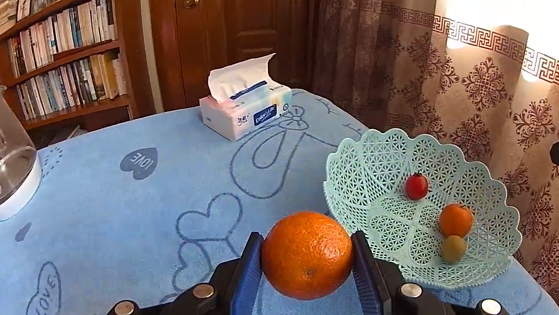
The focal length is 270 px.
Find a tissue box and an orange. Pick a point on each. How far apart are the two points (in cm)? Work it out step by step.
Tissue box: at (261, 101), depth ≈ 40.1 cm
Orange: at (305, 257), depth ≈ 10.0 cm
Gap across the image ≈ 15.2 cm
Depth gap = 40.1 - 10.0 = 30.1 cm
Straight-line distance = √(gap across the image² + depth gap²) = √(15.2² + 30.1²) = 33.7 cm
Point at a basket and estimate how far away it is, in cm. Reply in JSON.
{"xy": [370, 169], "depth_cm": 31.8}
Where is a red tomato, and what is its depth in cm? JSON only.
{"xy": [416, 183], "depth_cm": 29.8}
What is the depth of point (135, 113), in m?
1.023
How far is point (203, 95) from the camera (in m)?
1.274
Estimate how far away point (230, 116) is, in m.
0.367
